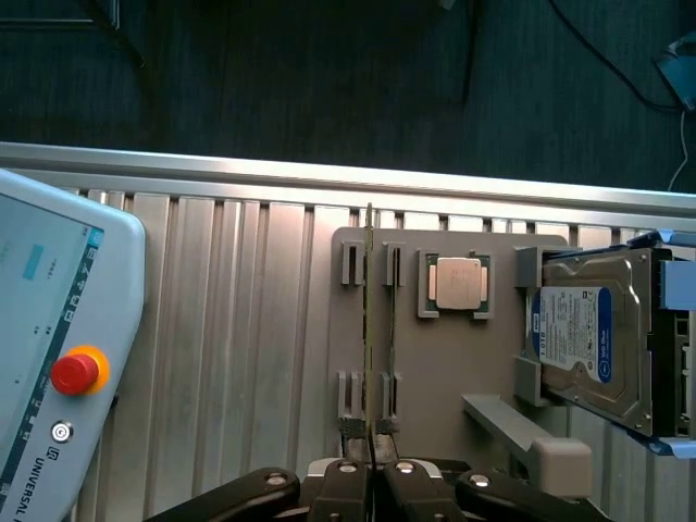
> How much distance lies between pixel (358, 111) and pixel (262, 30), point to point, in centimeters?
about 37.2 cm
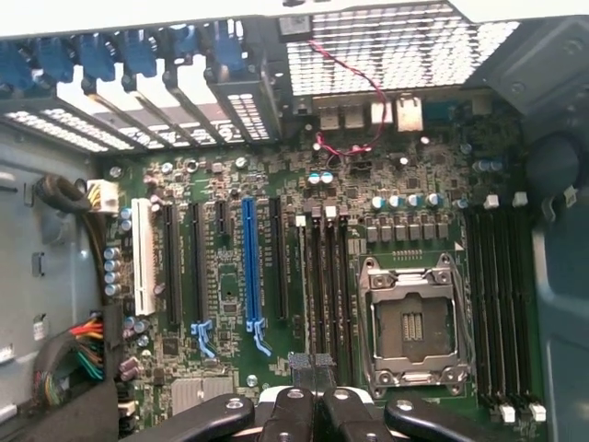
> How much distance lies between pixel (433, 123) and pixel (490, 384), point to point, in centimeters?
about 19.8 cm
